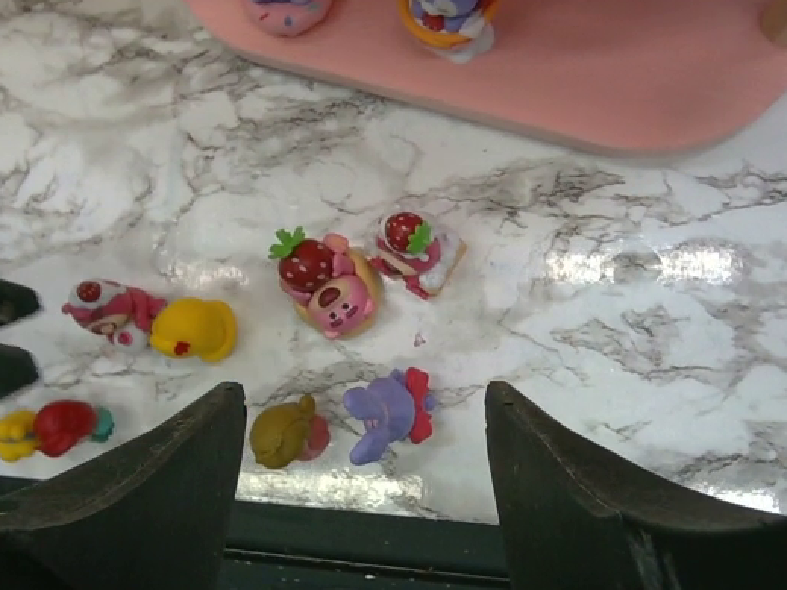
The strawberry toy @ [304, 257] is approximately 3.7 cm in width.
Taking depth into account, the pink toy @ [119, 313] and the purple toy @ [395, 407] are 18.4 cm apart.
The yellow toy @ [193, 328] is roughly 3.3 cm across.
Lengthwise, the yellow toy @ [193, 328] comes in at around 5.5 cm.
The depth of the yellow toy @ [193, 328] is 34.7 cm.
